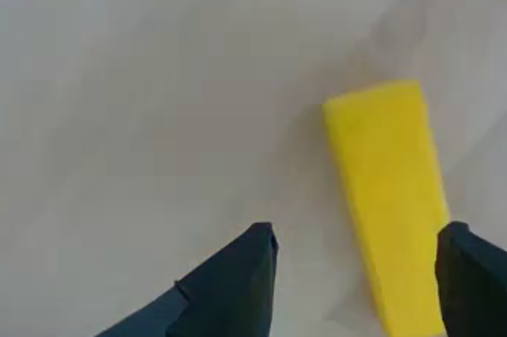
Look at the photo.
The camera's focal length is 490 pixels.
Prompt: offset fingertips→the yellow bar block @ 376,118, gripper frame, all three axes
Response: 1.0 centimetres to the right, 2.2 centimetres up and 3.1 centimetres forward

